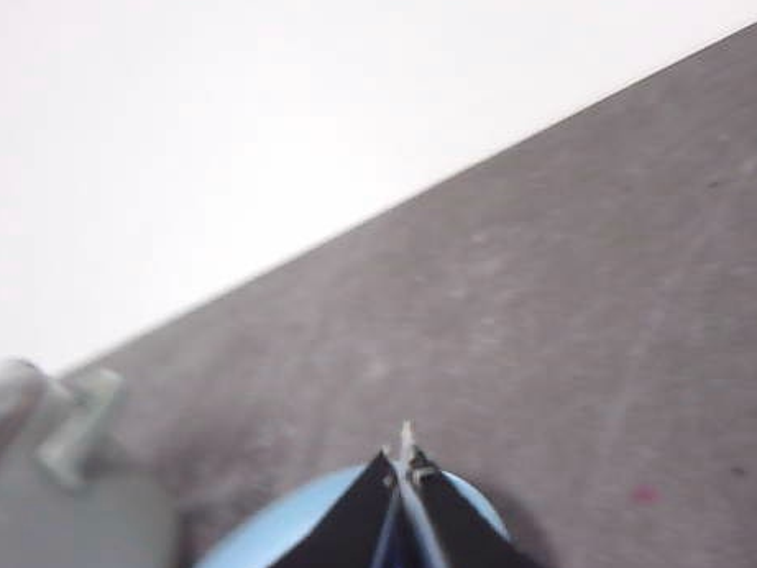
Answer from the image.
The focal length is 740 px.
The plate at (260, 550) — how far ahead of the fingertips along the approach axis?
19.8 cm more.
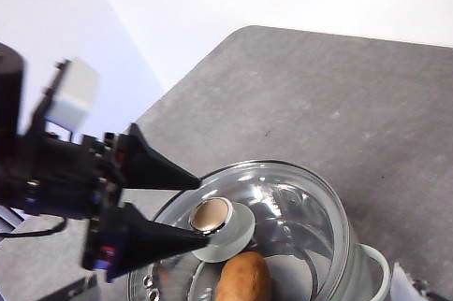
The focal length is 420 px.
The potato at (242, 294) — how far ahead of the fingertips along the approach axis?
25.5 cm more.
